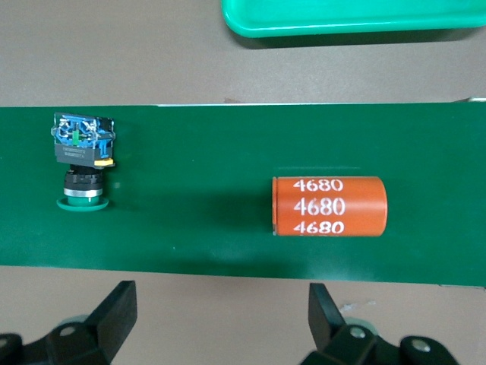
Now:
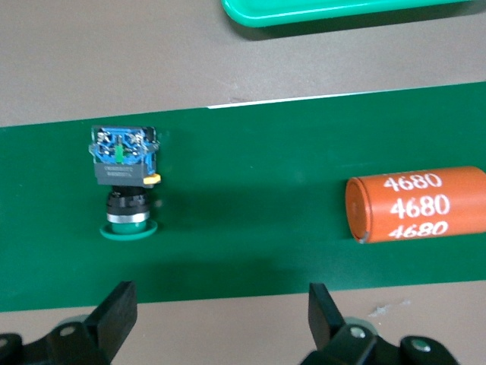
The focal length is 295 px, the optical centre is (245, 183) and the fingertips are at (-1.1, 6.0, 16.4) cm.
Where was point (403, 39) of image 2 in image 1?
[387, 58]
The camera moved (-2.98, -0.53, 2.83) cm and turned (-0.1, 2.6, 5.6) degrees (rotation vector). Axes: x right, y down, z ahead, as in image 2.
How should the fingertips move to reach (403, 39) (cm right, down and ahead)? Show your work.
Match in image 1: (387, 58)
Lens distortion: small
With the camera's turn undone = (387, 58) rotated by (0.1, -2.6, -5.6) degrees = (358, 47)
Shift in x = 358 - 403 = -45 px
Pixels from centre = 358 - 245 = 113 px
Depth = (focal length * move right - pixels from centre * move ahead) / shift = (295 * (-2.98) - 113 * 2.83) / (-45) = (-879.1 - 319.79) / (-45) = -1198.89 / (-45) = 26.6 cm
Right of the camera: about 14.4 cm
Down from the camera: about -13.2 cm
From the fingertips = (right, down, depth) - fingertips = (14.4, -13.2, 26.6) - (-1.1, 6.0, 16.4) = (15.5, -19.2, 10.2) cm
Would closing now pinch that exact spot? no
